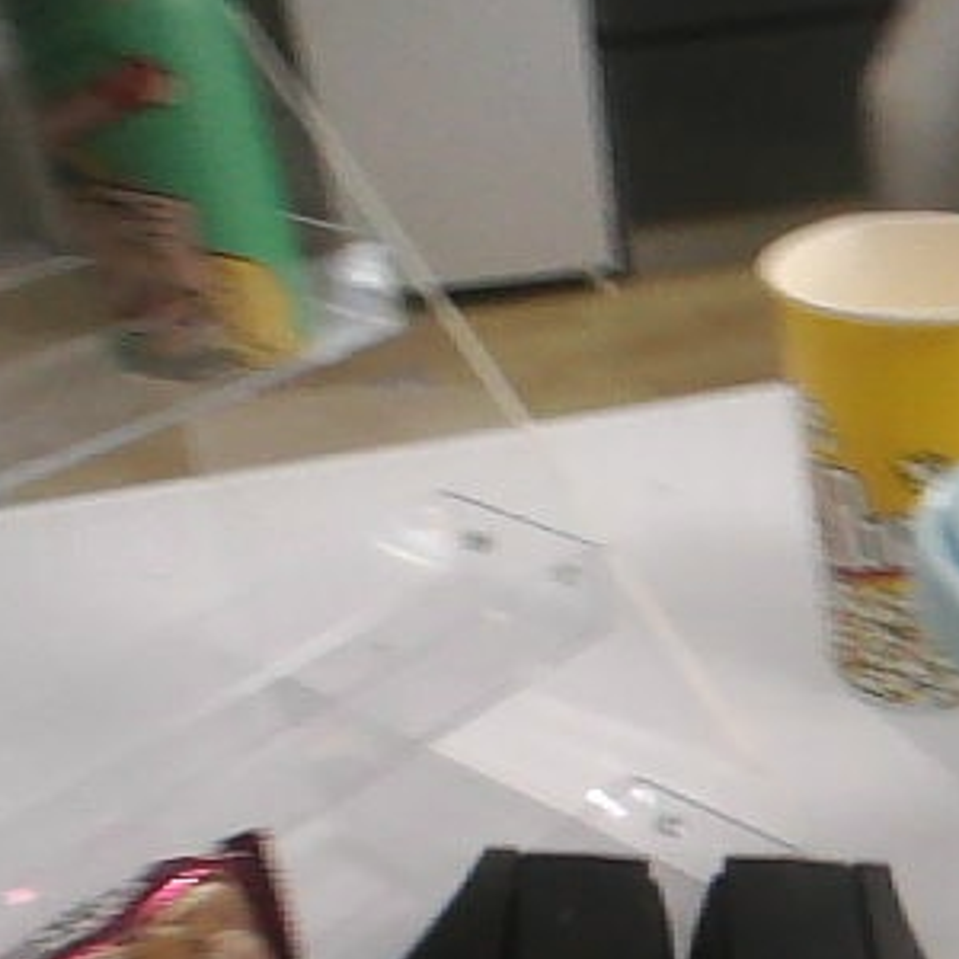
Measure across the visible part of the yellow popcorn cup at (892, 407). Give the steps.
Actual size: about 19.5 cm
Edge pixels: (837, 667), (935, 211)
Size in pixels = sqrt((935 - 837)^2 + (667 - 211)^2) = 466 px
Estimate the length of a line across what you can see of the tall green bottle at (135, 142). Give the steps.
Actual size: about 6.4 cm
Edge pixels: (56, 165), (265, 105)
Size in pixels = sqrt((265 - 56)^2 + (165 - 105)^2) = 217 px
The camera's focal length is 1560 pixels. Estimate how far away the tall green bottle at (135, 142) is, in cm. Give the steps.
Distance from the camera = focal length * actual size / size in pixels = 1560 * 6.4 / 217 = 46.0 cm
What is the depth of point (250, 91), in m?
0.481
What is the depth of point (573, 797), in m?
0.626
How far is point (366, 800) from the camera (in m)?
0.633
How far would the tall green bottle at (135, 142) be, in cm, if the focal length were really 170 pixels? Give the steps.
Distance from the camera = focal length * actual size / size in pixels = 170 * 6.4 / 217 = 5.0 cm
